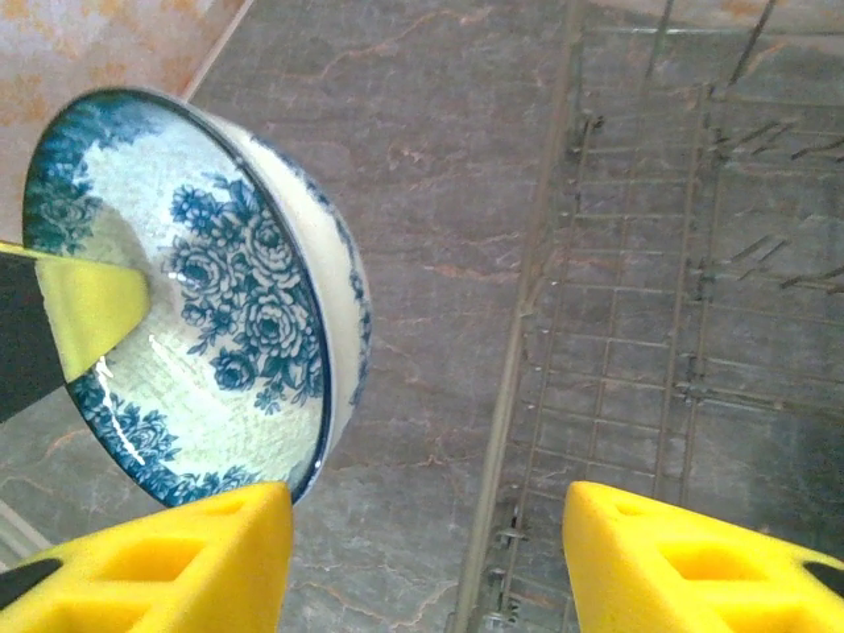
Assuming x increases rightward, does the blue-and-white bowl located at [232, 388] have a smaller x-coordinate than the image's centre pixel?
yes
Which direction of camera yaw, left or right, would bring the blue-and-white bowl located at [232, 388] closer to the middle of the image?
left
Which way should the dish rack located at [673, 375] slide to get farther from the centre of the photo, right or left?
right
